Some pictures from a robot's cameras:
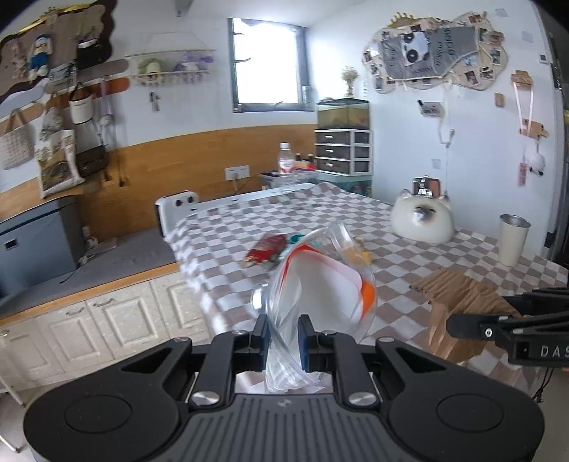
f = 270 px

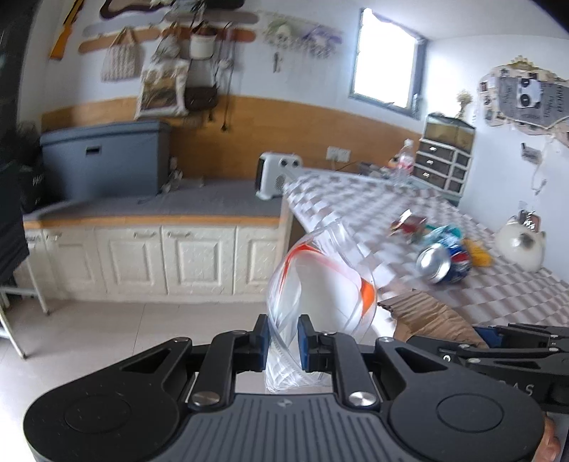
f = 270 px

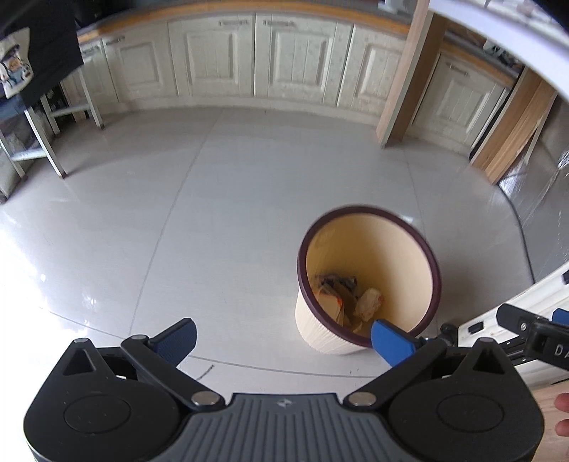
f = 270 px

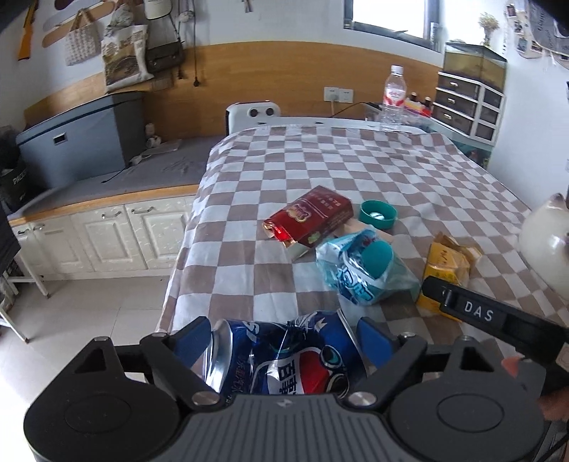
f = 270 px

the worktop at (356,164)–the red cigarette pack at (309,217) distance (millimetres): 271
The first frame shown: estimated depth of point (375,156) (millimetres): 1497
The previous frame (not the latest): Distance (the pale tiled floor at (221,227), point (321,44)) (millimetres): 746
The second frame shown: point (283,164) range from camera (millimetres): 1244
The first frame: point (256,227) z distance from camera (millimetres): 725
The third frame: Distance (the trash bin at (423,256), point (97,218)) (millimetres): 896
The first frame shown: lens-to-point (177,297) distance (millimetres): 1189
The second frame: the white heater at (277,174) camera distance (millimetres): 1254
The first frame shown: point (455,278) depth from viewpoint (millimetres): 198
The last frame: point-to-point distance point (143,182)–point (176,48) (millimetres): 744
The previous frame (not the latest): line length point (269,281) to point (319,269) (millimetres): 134
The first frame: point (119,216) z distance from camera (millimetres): 1383
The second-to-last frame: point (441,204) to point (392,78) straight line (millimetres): 520
